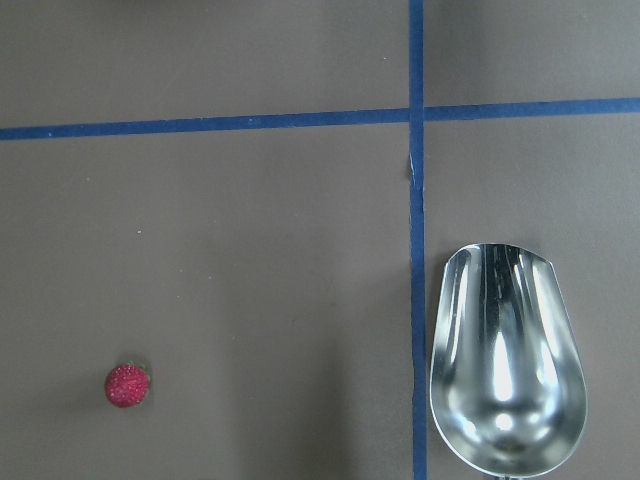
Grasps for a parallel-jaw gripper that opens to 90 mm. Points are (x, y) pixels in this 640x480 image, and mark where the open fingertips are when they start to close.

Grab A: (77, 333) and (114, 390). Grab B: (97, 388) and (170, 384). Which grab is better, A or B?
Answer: B

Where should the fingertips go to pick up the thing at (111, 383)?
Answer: [[114, 352], [150, 411]]

